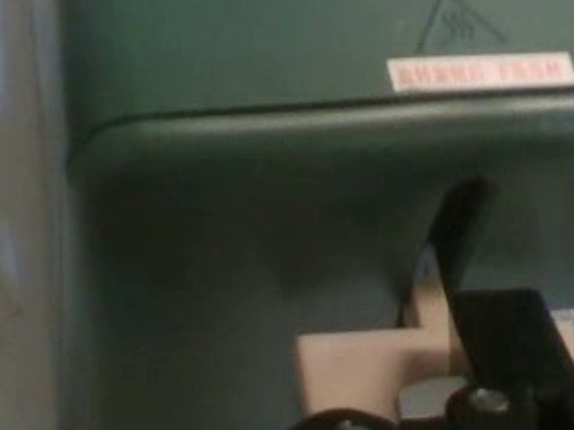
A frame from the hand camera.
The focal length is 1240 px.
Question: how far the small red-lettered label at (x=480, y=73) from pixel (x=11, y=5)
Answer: ~235 millimetres

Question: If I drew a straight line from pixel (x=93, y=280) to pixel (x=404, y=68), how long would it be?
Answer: ~57 millimetres

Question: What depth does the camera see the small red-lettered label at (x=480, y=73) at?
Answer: ~180 millimetres

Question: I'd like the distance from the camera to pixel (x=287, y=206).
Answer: ~180 millimetres

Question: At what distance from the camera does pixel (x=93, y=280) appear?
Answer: ~189 millimetres

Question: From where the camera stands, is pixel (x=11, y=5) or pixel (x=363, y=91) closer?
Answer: pixel (x=363, y=91)

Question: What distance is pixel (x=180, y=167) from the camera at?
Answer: ~169 millimetres

